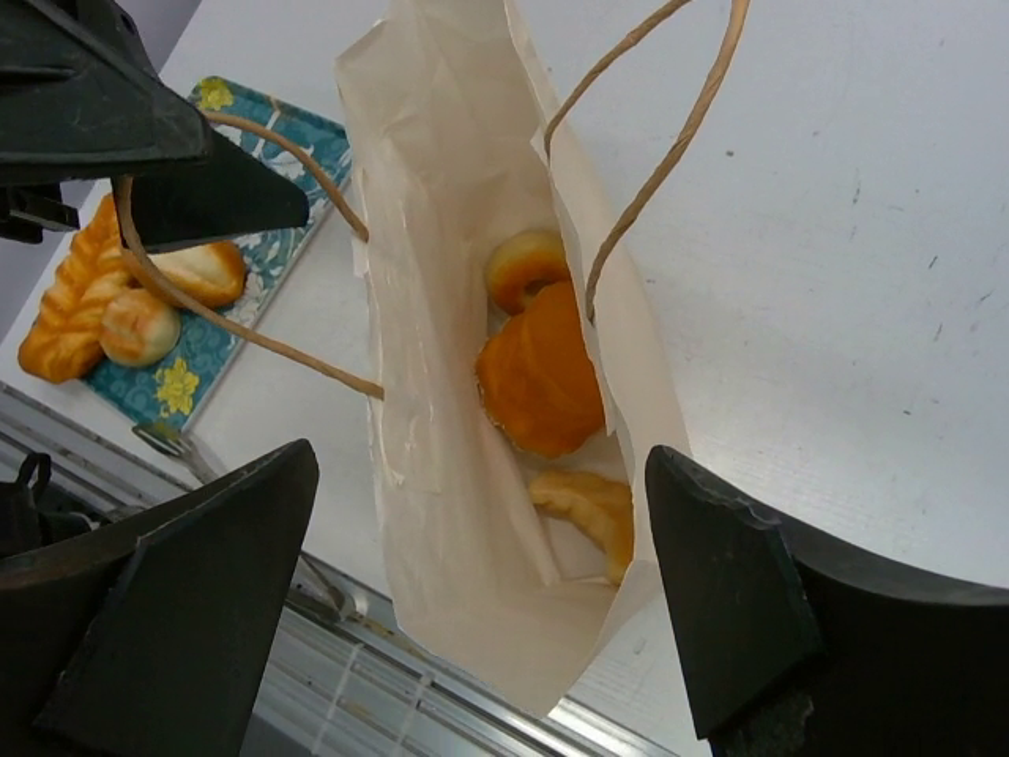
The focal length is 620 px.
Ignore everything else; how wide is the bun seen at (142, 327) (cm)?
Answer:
7.1 centimetres
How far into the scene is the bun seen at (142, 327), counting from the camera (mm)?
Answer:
618 millimetres
